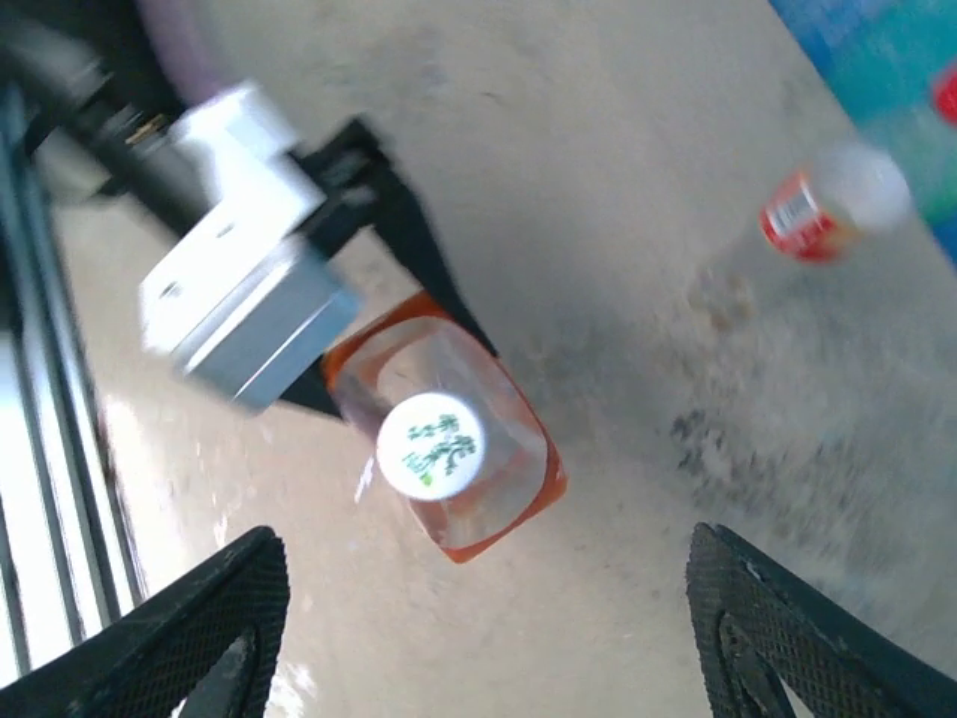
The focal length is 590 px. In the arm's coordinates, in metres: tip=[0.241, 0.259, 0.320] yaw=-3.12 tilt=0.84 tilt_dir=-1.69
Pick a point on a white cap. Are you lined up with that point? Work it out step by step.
White cap: pixel (429, 446)
Where the gripper would land, going straight down: (419, 562)
Error right in the picture ≈ -0.007 m
Error up in the picture ≈ 0.028 m
Picture right, in the arm's axes = (cos(yaw), sin(yaw)) = (cos(-3.12), sin(-3.12)) = (-1.000, -0.022)
Picture up, in the arm's axes = (-sin(yaw), cos(yaw)) = (0.022, -1.000)
Move = error right · picture right + error up · picture up = -0.007 · (-1.000, -0.022) + 0.028 · (0.022, -1.000) = (0.008, -0.028) m
Target = tip + move = (0.241, 0.259) + (0.008, -0.028) = (0.249, 0.231) m
Distance to move = √(0.008² + (-0.028)²) = 0.029 m
Lined up (within 0.02 m)? 0.029 ≥ 0.02, so no
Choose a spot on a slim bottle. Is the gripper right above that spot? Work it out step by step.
Slim bottle: pixel (814, 208)
Where the gripper would land, going straight down: (419, 562)
Error right in the picture ≈ 0.214 m
Error up in the picture ≈ 0.187 m
Picture right, in the arm's axes = (cos(yaw), sin(yaw)) = (cos(-3.12), sin(-3.12)) = (-1.000, -0.022)
Picture up, in the arm's axes = (-sin(yaw), cos(yaw)) = (0.022, -1.000)
Move = error right · picture right + error up · picture up = 0.214 · (-1.000, -0.022) + 0.187 · (0.022, -1.000) = (-0.210, -0.192) m
Target = tip + move = (0.241, 0.259) + (-0.210, -0.192) = (0.031, 0.067) m
Distance to move = √((-0.210)² + (-0.192)²) = 0.285 m
Lined up (within 0.02 m)? 0.285 ≥ 0.02, so no
